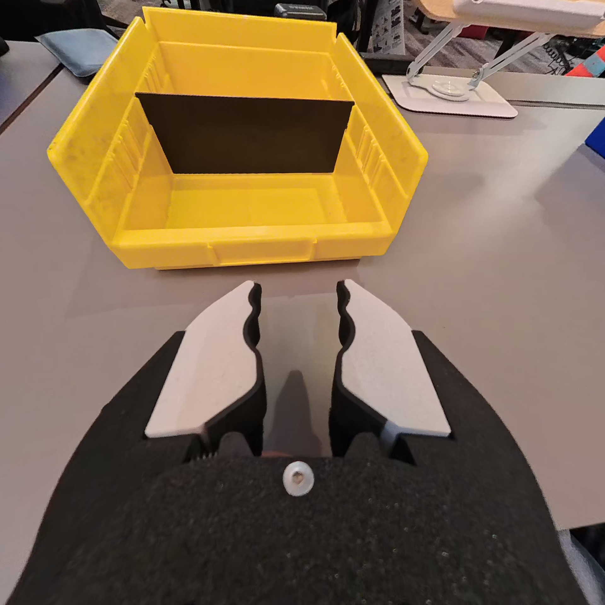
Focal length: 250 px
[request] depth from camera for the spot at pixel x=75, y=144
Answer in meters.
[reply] Around 0.146 m.
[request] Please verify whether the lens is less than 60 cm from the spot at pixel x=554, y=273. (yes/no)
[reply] yes
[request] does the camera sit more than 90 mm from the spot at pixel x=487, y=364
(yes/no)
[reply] yes
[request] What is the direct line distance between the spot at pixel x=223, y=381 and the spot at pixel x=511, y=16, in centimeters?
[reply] Somewhere around 54.6 cm.
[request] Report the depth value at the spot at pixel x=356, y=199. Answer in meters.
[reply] The camera is 0.246 m from the spot at pixel x=356, y=199.
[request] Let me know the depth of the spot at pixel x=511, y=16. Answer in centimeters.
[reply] Looks like 32.4 cm.
